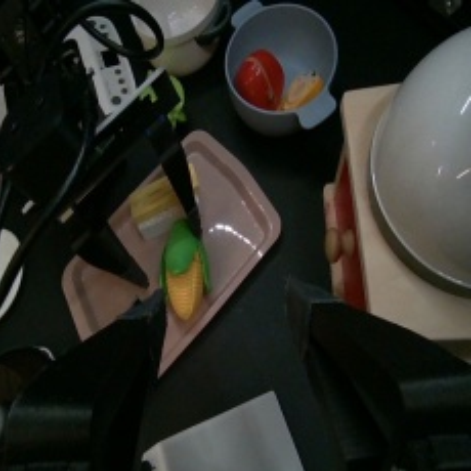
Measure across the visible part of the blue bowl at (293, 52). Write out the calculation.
Physical size ≈ 11.7 cm
Opposite edges: (226, 67), (336, 67)
Apparent size = 336 - 226 = 110 px
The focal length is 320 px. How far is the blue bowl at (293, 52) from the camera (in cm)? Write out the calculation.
Depth = focal length · physical size / apparent size = 320 · 11.7 / 110 = 34.0 cm
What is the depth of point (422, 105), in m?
0.19
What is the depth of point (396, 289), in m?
0.21
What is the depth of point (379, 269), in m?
0.22
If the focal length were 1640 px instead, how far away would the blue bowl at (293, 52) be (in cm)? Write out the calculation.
Depth = focal length · physical size / apparent size = 1640 · 11.7 / 110 = 174.4 cm
